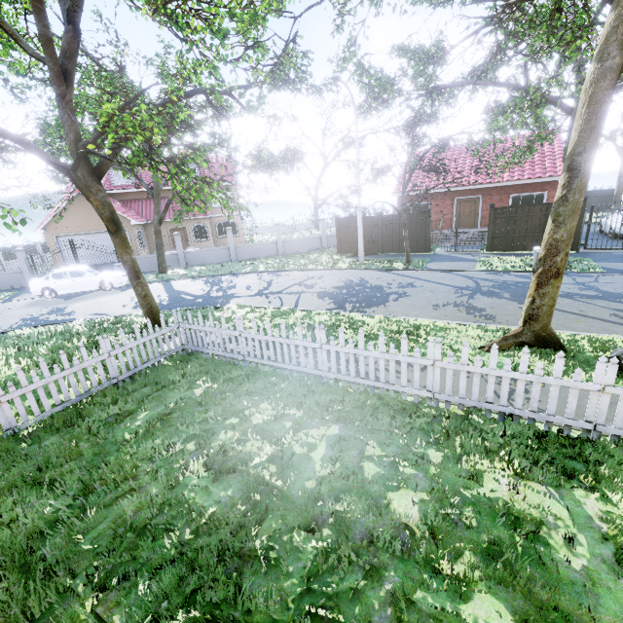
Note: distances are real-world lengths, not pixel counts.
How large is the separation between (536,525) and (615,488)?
3.81 feet

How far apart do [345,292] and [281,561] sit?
10525 millimetres

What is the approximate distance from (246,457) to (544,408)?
458 cm

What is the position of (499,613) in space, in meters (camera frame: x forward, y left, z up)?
(2.41, -1.46, -2.34)

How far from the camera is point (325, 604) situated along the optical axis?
8.57 ft

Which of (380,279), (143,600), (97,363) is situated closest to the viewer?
(143,600)

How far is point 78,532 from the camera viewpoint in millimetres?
3410

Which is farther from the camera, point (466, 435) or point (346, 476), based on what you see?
point (466, 435)

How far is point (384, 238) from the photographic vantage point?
20.0m

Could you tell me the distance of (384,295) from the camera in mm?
11906

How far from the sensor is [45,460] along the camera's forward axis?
4.41 metres

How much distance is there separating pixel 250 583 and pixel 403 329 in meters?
6.82

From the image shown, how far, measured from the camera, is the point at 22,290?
19484mm

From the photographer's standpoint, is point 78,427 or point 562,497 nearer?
point 562,497

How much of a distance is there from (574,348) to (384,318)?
170 inches

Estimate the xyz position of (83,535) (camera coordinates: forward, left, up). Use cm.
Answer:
(335, 246, -242)

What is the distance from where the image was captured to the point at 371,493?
3.59 metres

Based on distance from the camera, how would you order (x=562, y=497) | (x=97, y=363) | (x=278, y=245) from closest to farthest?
(x=562, y=497) → (x=97, y=363) → (x=278, y=245)

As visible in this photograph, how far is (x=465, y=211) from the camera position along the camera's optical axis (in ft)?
73.1

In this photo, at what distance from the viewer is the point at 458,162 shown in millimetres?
23500

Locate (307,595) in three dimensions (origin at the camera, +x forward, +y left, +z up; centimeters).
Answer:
(268, 4, -244)

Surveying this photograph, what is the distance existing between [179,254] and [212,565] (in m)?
22.7

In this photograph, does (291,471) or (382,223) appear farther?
(382,223)
